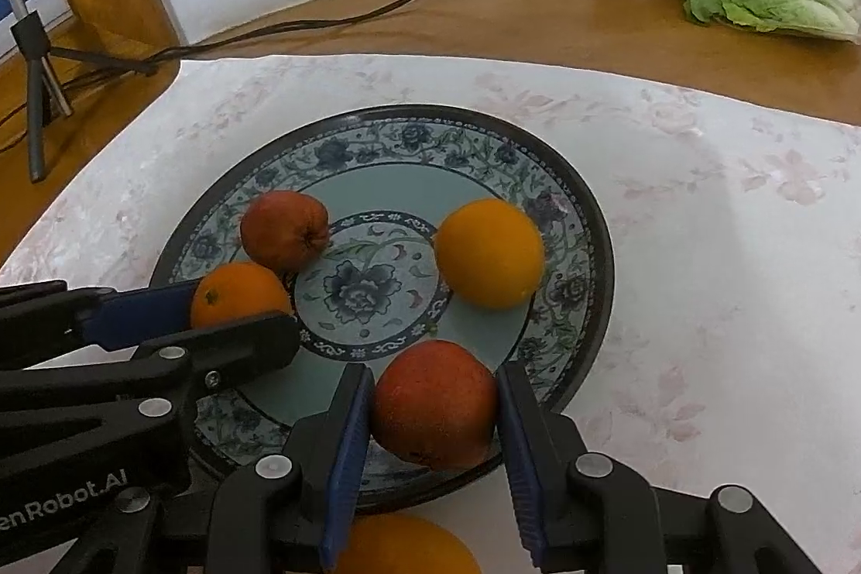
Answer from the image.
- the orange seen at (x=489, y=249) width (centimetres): 3.3
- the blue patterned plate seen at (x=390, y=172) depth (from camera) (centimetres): 21.0
